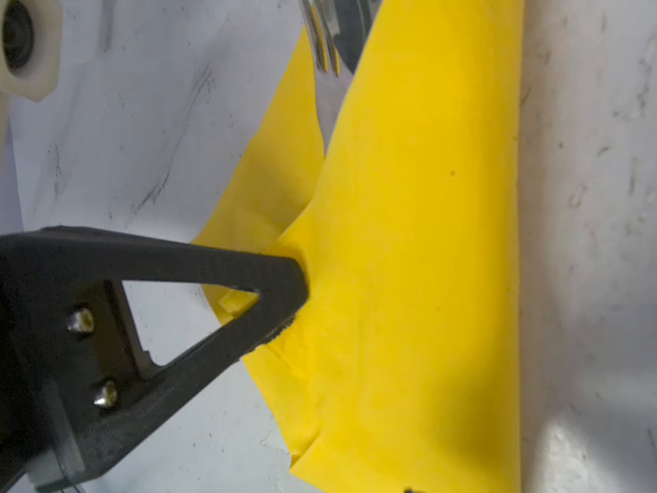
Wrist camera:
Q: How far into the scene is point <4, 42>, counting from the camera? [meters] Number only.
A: 0.137
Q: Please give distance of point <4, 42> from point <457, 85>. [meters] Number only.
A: 0.125
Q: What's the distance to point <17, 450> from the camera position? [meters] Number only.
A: 0.130
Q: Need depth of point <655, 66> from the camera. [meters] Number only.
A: 0.080
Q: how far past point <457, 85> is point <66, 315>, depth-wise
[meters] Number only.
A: 0.037
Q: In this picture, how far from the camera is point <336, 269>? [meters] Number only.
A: 0.131
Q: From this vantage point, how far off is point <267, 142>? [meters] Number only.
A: 0.178
